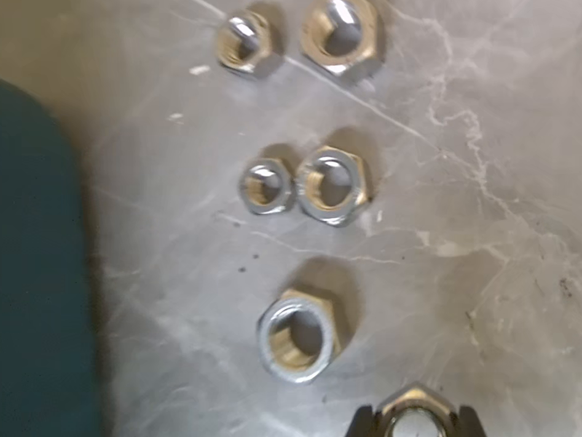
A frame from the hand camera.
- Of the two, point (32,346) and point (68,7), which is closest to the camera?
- Point (32,346)
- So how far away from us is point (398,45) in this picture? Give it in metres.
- 0.130 meters
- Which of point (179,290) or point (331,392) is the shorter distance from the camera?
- Point (331,392)
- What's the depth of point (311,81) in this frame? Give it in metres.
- 0.142 meters
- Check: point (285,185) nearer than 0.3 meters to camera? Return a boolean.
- True
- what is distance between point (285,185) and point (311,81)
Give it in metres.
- 0.035 meters
